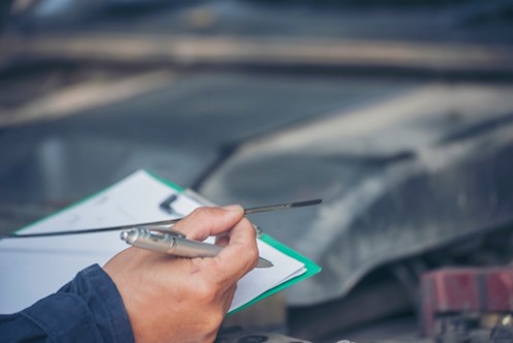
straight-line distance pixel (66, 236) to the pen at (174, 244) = 0.3 m
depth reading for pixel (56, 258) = 1.5 m
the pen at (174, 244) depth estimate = 1.3 m
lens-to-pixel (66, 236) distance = 1.5 m
